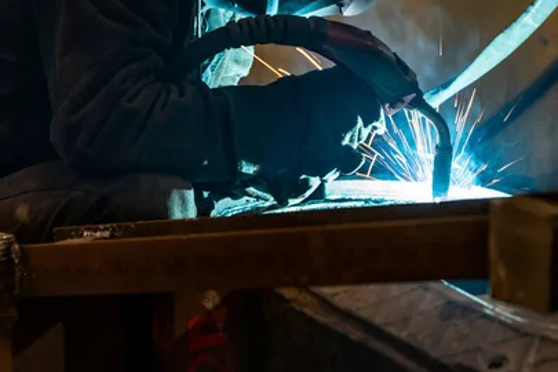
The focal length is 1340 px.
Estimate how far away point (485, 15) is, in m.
2.297
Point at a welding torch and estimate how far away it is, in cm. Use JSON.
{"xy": [342, 54], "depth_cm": 164.6}
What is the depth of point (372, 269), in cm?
123.4
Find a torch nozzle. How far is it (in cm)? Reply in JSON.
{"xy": [440, 149], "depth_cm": 180.0}
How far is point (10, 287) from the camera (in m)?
1.418
